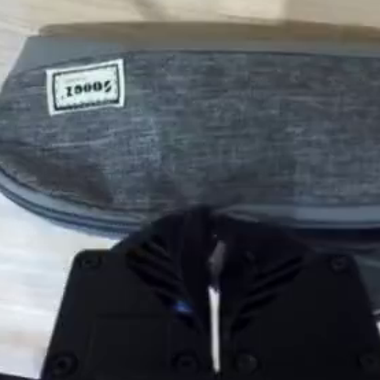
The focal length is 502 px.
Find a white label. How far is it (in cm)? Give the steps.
Pixel: (83, 90)
Edges: (83, 65), (88, 109)
Apparent size = sqrt((88 - 83)^2 + (109 - 65)^2) = 44 px
Actual size ≈ 2.0 cm
Depth = focal length * actual size / apparent size = 502 * 2.0 / 44 = 22.8 cm
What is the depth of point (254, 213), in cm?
20.5
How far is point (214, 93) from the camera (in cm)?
21.6
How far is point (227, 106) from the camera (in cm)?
21.4
